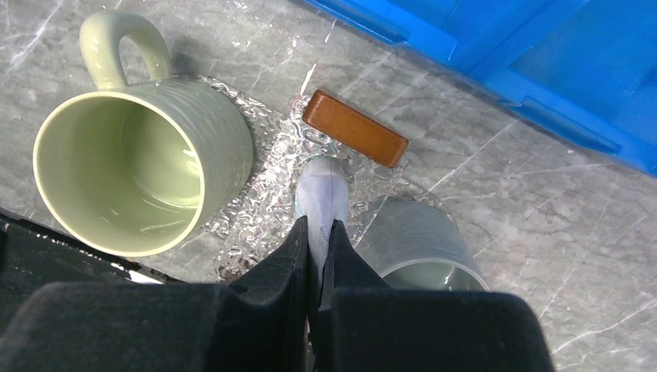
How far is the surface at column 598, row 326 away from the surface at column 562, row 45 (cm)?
26.5 cm

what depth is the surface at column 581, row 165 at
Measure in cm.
27.1 cm

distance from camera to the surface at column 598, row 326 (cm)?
31.9 cm

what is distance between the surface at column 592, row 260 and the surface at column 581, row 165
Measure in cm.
9.2 cm

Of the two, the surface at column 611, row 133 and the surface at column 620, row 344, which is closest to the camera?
the surface at column 611, row 133

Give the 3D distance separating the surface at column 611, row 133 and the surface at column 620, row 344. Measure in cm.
24.6 cm

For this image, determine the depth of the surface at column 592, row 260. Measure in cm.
29.7 cm

